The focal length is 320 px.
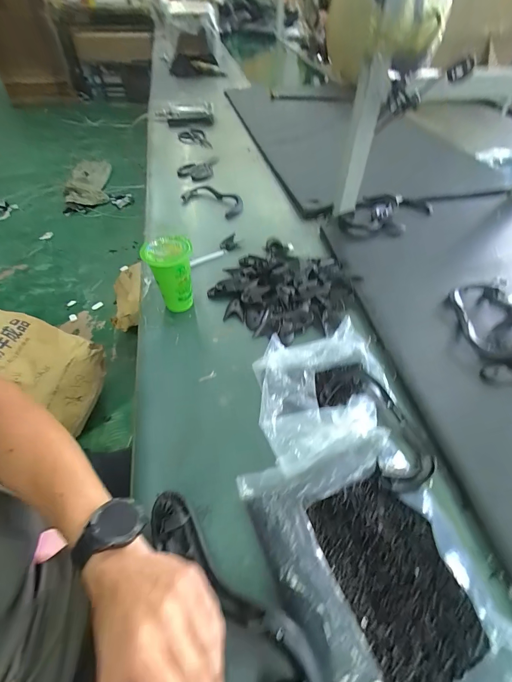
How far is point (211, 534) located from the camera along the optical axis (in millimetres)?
389

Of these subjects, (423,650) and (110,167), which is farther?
(110,167)

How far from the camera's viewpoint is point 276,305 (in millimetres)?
634

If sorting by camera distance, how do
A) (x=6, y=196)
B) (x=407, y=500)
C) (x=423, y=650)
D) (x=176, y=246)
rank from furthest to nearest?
(x=6, y=196) → (x=176, y=246) → (x=407, y=500) → (x=423, y=650)

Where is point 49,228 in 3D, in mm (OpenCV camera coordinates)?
(-1318, -721, 2023)

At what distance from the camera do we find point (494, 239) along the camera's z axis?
0.80 meters

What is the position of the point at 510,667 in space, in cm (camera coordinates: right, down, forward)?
(22.9, 29.4, 28.5)

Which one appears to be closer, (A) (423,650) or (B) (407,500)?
(A) (423,650)

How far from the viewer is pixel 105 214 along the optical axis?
2.11 meters

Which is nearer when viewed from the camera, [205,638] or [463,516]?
[205,638]

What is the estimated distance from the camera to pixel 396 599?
1.123 feet

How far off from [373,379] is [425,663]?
0.33m

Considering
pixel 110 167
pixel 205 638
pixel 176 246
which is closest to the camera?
pixel 205 638

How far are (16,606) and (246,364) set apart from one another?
394mm

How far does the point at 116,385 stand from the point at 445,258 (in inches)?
48.56

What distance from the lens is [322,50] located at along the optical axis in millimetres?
2089

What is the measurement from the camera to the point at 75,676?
1.146 ft

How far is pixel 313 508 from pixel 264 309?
360 millimetres

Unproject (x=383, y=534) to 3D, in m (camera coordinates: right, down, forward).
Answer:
(0.154, 0.234, 0.382)

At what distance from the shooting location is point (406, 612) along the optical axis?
33.4 centimetres

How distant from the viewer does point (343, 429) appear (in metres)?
0.45

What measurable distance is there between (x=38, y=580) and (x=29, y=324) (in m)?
1.07

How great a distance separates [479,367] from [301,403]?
0.32 metres
